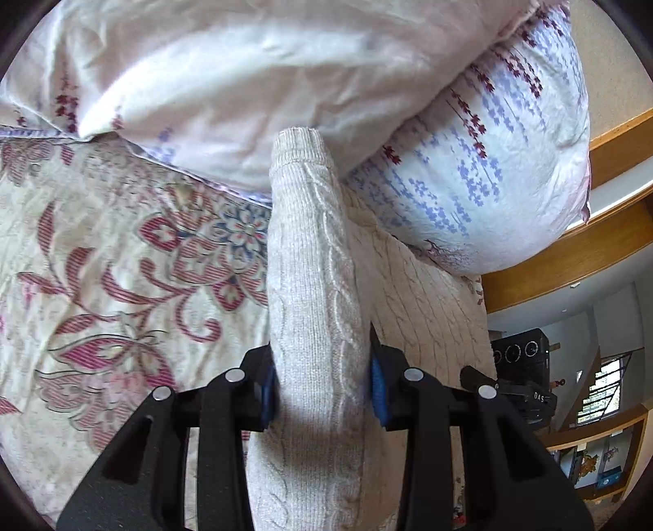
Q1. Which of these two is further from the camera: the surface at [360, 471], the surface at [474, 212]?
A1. The surface at [474, 212].

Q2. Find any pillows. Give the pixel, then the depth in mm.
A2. [469, 163], 196 millimeters

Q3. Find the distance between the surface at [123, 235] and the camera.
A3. 128 millimeters.

